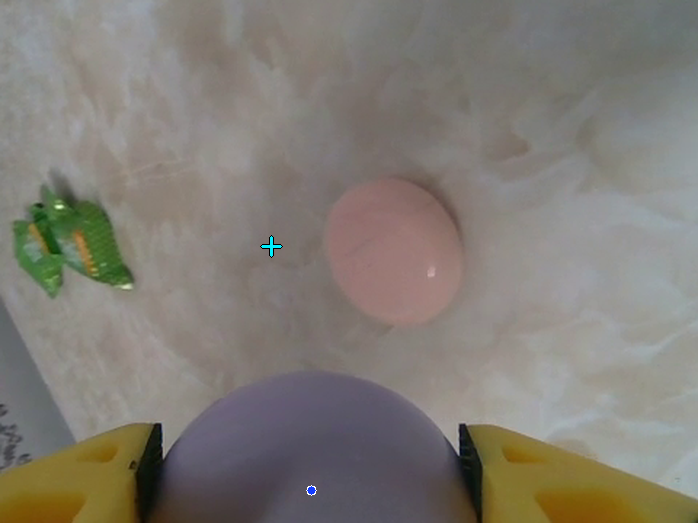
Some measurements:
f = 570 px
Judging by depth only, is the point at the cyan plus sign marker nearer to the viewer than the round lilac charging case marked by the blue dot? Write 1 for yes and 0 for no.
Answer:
0
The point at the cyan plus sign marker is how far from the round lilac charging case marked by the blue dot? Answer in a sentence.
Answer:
I'd say 18.0 cm.
